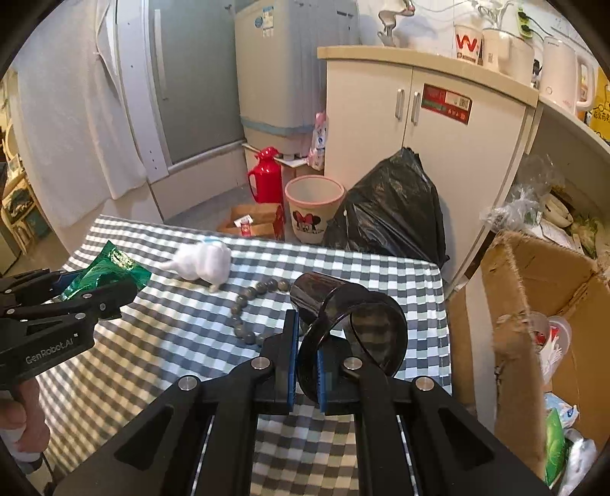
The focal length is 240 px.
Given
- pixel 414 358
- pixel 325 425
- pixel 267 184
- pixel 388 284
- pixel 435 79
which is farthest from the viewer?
pixel 267 184

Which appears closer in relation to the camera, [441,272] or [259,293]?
[259,293]

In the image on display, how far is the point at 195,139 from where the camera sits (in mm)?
1058

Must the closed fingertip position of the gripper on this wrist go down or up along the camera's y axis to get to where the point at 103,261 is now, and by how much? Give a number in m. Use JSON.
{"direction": "up", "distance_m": 0.032}

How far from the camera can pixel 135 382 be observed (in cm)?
15.5

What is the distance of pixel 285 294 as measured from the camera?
9.22 inches

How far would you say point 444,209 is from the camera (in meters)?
0.626

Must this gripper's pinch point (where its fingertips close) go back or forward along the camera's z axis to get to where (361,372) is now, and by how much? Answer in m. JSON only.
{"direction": "back", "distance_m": 0.062}

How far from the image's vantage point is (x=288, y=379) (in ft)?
0.221

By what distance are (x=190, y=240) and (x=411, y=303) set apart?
0.278 metres

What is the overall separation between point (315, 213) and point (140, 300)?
2.369 feet

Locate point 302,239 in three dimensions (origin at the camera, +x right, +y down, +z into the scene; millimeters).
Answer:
(-9, -72, 1006)

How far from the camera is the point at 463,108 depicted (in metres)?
0.414

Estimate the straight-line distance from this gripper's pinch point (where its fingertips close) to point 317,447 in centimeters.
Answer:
10.5

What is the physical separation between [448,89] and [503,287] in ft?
1.948

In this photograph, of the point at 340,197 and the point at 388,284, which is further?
the point at 340,197

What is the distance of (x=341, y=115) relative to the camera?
74.6cm

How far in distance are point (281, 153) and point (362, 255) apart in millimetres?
875

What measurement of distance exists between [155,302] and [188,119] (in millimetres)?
1144

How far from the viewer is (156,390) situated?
0.154 m

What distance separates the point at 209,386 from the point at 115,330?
0.224 meters

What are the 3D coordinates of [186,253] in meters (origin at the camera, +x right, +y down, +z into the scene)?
(-0.121, -0.003, 0.220)

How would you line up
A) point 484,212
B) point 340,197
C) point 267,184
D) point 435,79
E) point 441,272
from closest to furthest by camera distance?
point 435,79 < point 484,212 < point 441,272 < point 340,197 < point 267,184

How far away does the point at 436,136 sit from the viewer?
1.728 feet

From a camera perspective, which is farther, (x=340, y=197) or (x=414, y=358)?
(x=340, y=197)

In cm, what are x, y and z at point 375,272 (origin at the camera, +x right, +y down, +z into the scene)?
(7.5, 1.7, 24.3)

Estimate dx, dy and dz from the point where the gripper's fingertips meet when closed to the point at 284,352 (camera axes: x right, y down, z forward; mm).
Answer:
(-8, -2, -49)
